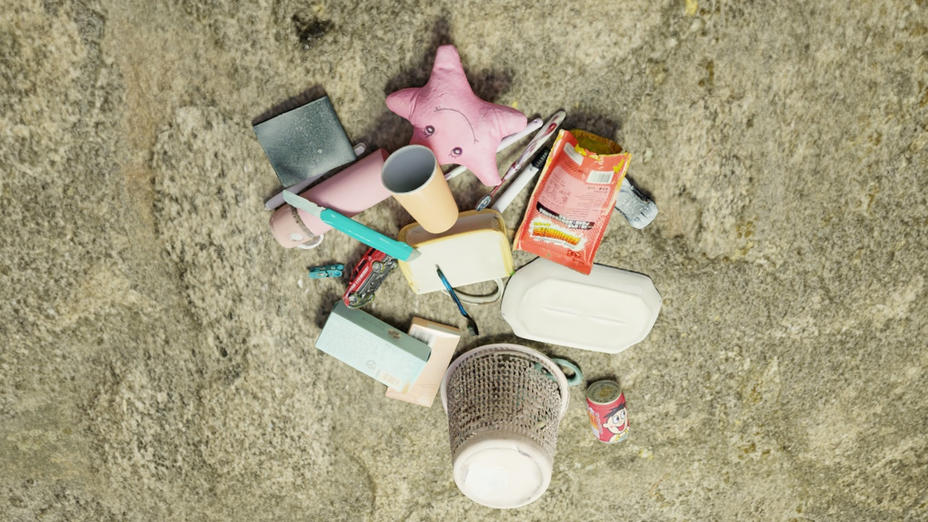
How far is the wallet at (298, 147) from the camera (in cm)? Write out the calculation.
Edges: (267, 158), (343, 126)
True span across the view ≈ 11.4 cm
Span in pixels = √((343 − 267)² + (158 − 126)²) = 82 px
Focal length ≈ 670 px
Distance from the camera = focal length × true span ÷ span in pixels = 670 × 11.4 ÷ 82 = 93.1 cm
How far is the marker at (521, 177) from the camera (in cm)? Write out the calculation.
Edges: (549, 149), (495, 210)
True span across the view ≈ 12.0 cm
Span in pixels = √((549 − 495)² + (210 − 149)²) = 81 px
Distance from the camera = focal length × true span ÷ span in pixels = 670 × 12.0 ÷ 81 = 99.3 cm
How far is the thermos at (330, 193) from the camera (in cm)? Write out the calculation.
Edges: (269, 227), (388, 155)
True span across the view ≈ 20.1 cm
Span in pixels = √((388 − 269)² + (227 − 155)²) = 139 px
Distance from the camera = focal length × true span ÷ span in pixels = 670 × 20.1 ÷ 139 = 96.9 cm
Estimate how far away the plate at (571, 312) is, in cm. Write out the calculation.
Edges: (504, 292), (656, 318)
True span across the view ≈ 25.3 cm
Span in pixels = √((656 − 504)² + (318 − 292)²) = 154 px
Distance from the camera = focal length × true span ÷ span in pixels = 670 × 25.3 ÷ 154 = 110.1 cm
